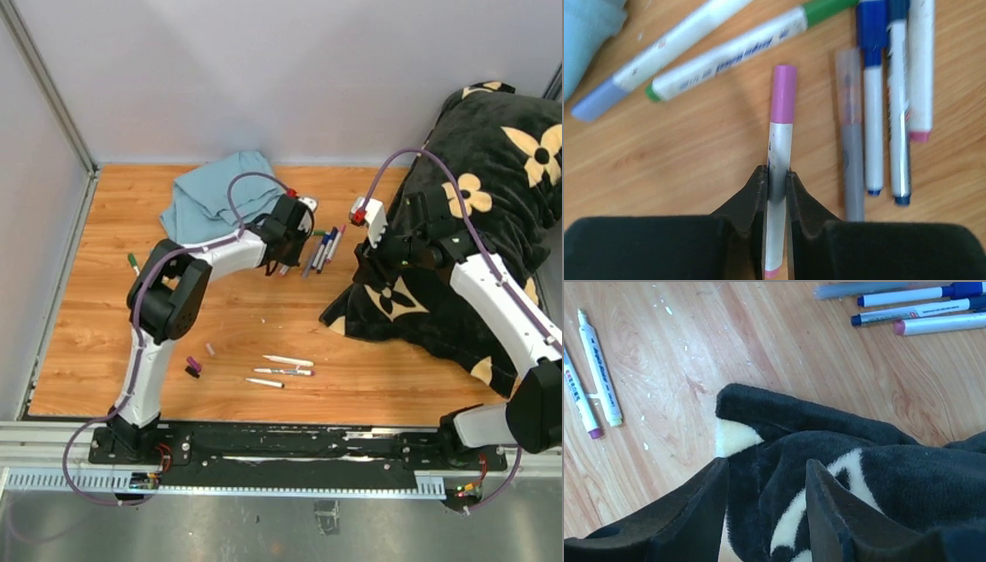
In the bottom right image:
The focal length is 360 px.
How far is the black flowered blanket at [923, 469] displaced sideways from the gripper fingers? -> 9.2 centimetres to the right
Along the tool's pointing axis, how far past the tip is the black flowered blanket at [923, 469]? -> 3.5 centimetres
